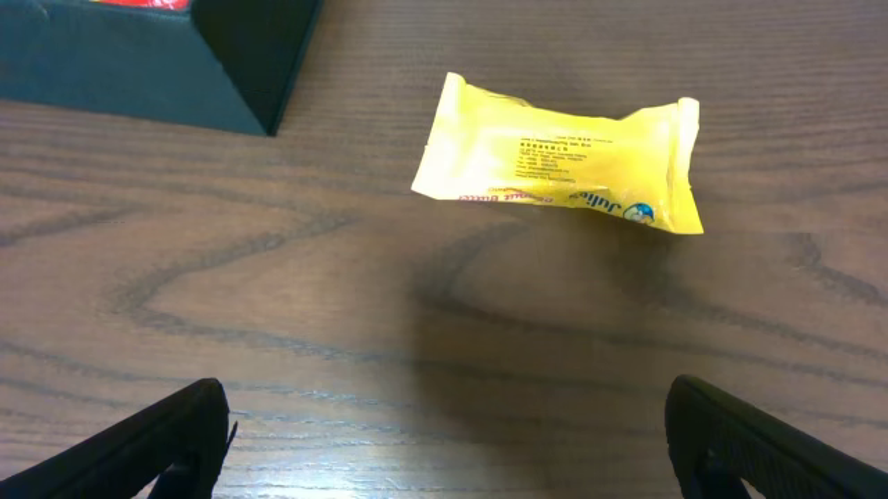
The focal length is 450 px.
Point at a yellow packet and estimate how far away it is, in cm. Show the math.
Location: (514, 153)
Opposite edges: (431, 130), (688, 166)
Size in the image = √((688 − 431)² + (166 − 130)²) = 260 px
Physical size ≈ 11.9 cm
Distance from the camera = focal length × physical size ÷ size in the image = 450 × 11.9 ÷ 260 = 20.6 cm
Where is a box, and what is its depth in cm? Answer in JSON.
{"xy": [192, 64], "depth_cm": 18.8}
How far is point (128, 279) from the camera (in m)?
0.209
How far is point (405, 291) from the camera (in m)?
0.205
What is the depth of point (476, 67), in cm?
24.6
